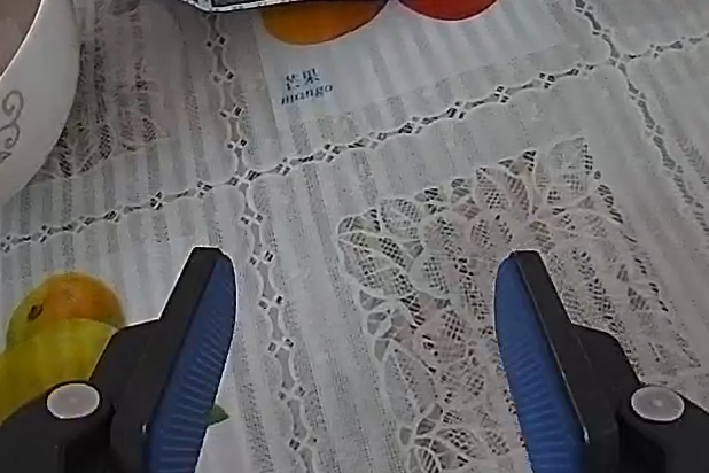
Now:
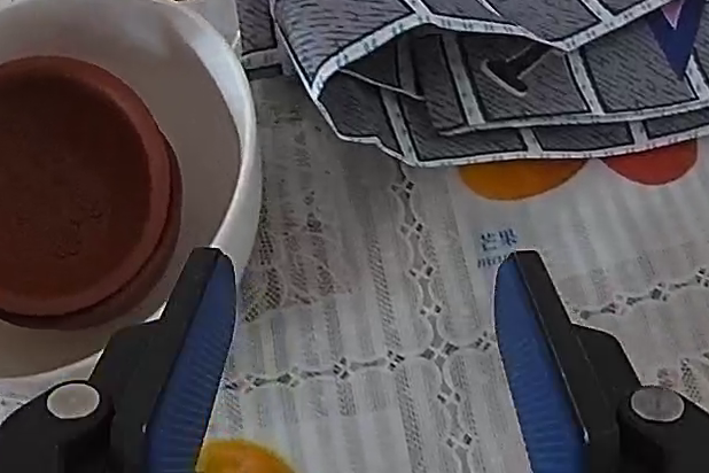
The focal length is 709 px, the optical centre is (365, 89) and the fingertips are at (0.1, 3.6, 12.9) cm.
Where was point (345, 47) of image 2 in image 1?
out of view
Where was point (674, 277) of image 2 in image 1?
[471, 96]
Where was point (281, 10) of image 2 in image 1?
out of view
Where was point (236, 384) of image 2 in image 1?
[71, 224]
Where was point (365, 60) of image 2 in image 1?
out of view
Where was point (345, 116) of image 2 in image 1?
out of view
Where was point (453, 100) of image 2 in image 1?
out of view
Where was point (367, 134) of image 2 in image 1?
out of view
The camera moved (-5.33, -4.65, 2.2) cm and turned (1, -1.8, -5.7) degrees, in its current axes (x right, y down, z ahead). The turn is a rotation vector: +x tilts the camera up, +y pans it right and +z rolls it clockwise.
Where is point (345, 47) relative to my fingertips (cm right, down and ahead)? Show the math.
Same point in image 1: out of view, so can't triangulate
Estimated depth ≈ 17.3 cm
Right of the camera = (x − centre x) × depth ÷ focal length = (345 − 365) × 17.3 ÷ 709 = -0.5 cm
Down from the camera = (y − centre y) × depth ÷ focal length = (47 − 89) × 17.3 ÷ 709 = -1.0 cm
From the fingertips = (right, down, depth) − fingertips = (-0.5, -1.0, 17.3) − (0.1, 3.6, 12.9) = (-0.6, -4.6, 4.4) cm
Between the fingers? no
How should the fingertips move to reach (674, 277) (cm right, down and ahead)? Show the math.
Same point in image 1: (471, 96)
Lens distortion: too large to triangulate
Estimated depth ≈ 19.3 cm
Right of the camera ≈ 9.2 cm
Down from the camera ≈ 5.6 cm
From the fingertips = (right, down, depth) − fingertips = (9.2, 5.6, 19.3) − (0.1, 3.6, 12.9) = (9.1, 2.0, 6.4) cm
Between the fingers? no
